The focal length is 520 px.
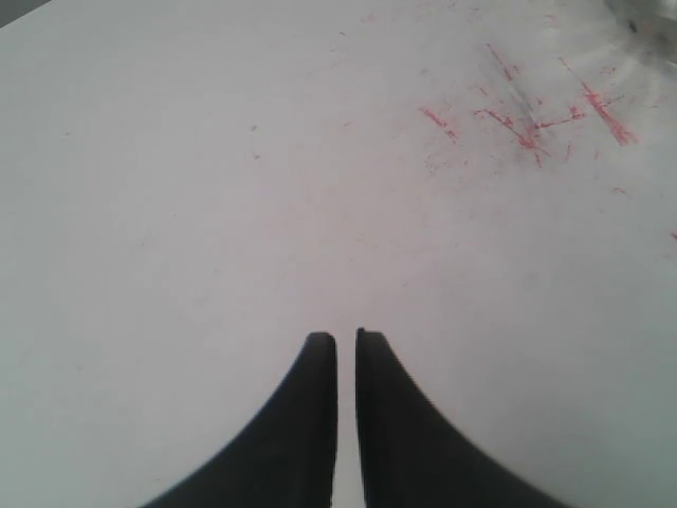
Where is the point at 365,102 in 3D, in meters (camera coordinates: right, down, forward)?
(0.022, -0.096, 0.388)

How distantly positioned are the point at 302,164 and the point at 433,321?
0.491 feet

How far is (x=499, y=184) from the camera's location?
13.02 inches

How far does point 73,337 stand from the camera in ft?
1.125

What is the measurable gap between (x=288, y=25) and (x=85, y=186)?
21.2cm

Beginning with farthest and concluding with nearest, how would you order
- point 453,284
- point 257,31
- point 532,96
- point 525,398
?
point 257,31 > point 532,96 > point 453,284 > point 525,398

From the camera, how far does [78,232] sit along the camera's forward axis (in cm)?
38.6

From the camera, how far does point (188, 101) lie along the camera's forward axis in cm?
43.0

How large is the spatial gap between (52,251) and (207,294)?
0.135m

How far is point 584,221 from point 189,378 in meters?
0.249

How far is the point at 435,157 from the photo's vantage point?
35.2 centimetres

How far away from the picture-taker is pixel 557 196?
0.319m

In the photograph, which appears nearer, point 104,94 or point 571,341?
point 571,341

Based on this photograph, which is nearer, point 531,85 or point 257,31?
point 531,85

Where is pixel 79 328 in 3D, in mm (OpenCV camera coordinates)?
(-169, 64, 345)

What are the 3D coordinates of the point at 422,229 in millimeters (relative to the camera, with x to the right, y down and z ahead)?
(54, -1, 327)

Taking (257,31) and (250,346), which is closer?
(250,346)

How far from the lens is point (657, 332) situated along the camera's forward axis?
0.864ft

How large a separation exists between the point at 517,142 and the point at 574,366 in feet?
0.490

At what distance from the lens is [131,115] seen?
0.435 m

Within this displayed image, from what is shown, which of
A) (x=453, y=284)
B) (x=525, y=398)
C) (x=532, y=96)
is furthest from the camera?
(x=532, y=96)

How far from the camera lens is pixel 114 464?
28.9 cm

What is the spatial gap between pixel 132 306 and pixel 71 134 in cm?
18.2
